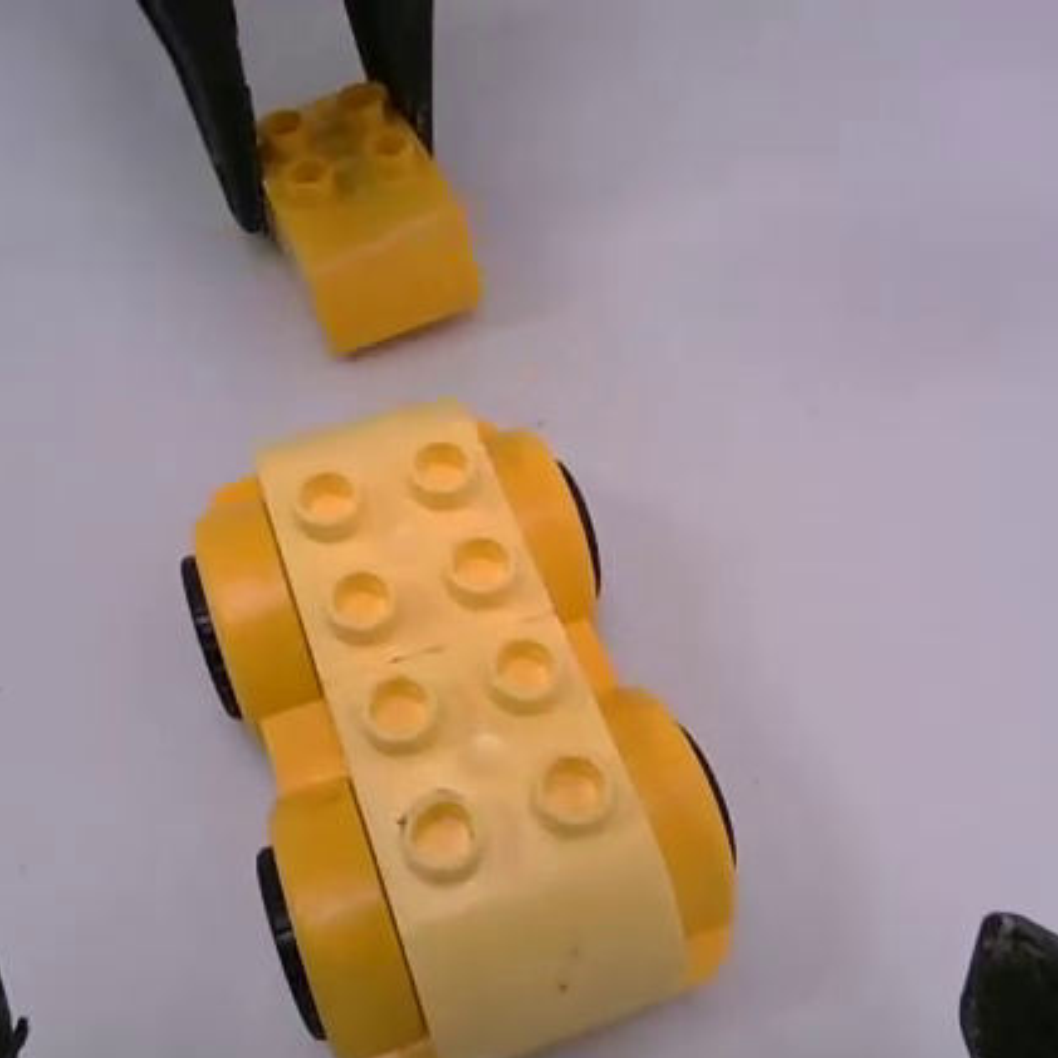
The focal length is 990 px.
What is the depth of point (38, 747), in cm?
15.8
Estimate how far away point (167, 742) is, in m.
0.16
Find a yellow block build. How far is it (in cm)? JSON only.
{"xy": [496, 868], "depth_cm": 11.3}
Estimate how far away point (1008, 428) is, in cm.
19.4
